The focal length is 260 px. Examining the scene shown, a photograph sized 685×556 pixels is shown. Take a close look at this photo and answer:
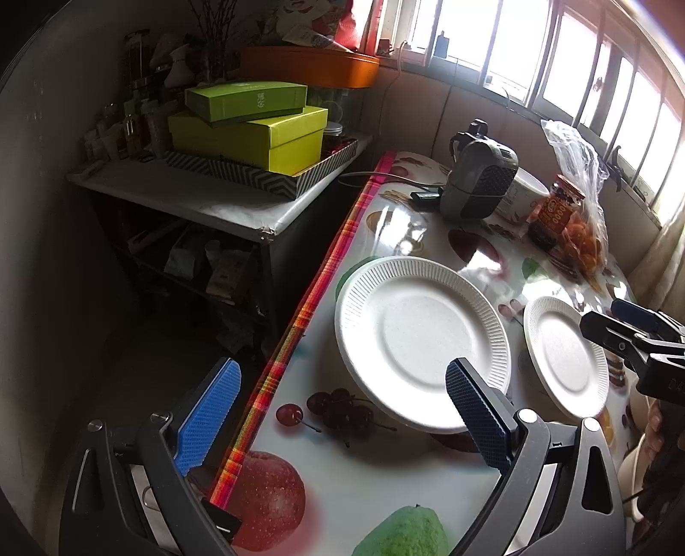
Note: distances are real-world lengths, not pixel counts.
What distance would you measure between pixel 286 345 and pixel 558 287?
40.2 centimetres

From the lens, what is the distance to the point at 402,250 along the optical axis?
297 millimetres

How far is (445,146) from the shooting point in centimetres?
56.6

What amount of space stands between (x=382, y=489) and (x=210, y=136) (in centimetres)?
48.3

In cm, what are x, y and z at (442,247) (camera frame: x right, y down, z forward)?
(13.0, -5.0, 31.5)

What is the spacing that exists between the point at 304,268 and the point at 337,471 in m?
0.416

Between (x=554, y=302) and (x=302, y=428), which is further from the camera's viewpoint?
(x=554, y=302)

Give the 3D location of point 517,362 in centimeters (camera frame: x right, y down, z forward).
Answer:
(18.2, 7.8, 21.8)

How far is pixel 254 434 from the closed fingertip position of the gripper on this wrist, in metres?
0.095

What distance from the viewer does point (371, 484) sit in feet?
0.468

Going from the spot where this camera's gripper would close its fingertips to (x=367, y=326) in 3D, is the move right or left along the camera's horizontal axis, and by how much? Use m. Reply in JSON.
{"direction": "right", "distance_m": 0.021}

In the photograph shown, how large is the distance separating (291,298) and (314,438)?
377 mm

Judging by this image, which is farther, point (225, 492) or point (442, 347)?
point (442, 347)

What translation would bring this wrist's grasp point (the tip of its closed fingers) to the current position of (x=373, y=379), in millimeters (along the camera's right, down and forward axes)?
(24, 30, 45)

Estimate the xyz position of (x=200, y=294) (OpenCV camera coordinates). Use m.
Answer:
(-0.320, 0.016, 0.543)

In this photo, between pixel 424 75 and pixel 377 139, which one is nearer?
pixel 424 75

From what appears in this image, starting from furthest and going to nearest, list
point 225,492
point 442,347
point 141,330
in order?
point 141,330 > point 442,347 > point 225,492

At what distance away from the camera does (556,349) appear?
22.4 cm

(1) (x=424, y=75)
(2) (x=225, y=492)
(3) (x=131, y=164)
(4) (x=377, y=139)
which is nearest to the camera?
(2) (x=225, y=492)

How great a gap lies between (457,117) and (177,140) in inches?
24.73

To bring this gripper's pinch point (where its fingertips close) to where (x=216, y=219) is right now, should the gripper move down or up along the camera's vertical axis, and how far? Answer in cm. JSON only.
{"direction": "up", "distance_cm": 12.4}

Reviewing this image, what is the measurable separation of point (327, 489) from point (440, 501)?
0.085 m

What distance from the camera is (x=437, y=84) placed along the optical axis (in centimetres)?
46.2

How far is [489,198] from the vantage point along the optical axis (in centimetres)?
32.2

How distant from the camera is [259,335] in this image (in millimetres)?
711

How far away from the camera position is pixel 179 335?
82.4 cm

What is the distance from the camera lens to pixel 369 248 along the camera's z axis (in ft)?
0.952
